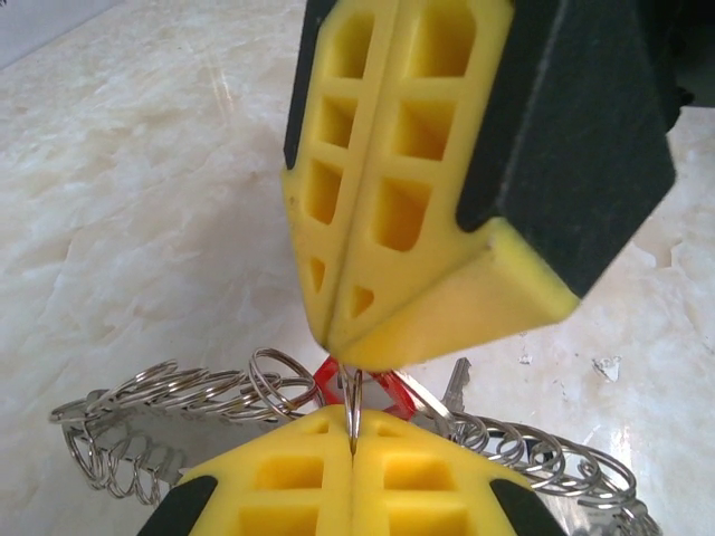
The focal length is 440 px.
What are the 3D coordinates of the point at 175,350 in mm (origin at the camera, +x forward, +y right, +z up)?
(247, -98, -44)

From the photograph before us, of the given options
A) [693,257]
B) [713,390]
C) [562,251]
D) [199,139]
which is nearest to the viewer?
[562,251]

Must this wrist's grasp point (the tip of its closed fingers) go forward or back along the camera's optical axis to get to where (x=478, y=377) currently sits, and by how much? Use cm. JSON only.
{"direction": "forward", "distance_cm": 13.8}

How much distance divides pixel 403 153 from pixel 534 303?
2.9 centimetres

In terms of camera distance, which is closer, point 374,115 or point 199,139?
point 374,115

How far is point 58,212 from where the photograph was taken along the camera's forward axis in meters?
0.321

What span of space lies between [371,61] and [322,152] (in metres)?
0.017

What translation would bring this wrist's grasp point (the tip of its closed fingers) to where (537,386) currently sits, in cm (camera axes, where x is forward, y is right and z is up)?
(13.4, 9.7, -2.6)

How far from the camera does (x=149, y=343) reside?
25.0 cm

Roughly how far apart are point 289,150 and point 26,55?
0.577 m

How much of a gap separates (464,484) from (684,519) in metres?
0.194

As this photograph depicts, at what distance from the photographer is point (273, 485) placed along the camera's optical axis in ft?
0.237

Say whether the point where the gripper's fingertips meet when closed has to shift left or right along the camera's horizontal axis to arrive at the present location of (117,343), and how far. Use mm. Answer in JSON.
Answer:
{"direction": "left", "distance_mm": 134}

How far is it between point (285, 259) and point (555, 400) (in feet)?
0.579

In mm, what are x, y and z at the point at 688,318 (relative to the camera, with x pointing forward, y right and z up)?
(250, 195, -27)

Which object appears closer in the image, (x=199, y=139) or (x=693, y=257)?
(x=693, y=257)

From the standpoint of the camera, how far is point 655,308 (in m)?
0.255

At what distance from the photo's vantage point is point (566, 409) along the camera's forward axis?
22.0 cm

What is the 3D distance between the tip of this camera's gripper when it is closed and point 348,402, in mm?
10

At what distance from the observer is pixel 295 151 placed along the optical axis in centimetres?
8.3

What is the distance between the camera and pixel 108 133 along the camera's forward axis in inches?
15.06

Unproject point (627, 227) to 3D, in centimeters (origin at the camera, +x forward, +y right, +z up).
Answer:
(7.4, 4.7, 0.8)

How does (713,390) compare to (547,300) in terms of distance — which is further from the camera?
(713,390)

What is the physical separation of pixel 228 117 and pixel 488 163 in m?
0.386

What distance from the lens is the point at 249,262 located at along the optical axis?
286 mm

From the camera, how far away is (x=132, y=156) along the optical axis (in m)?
0.360

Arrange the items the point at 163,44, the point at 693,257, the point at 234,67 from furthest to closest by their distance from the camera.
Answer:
the point at 163,44
the point at 234,67
the point at 693,257
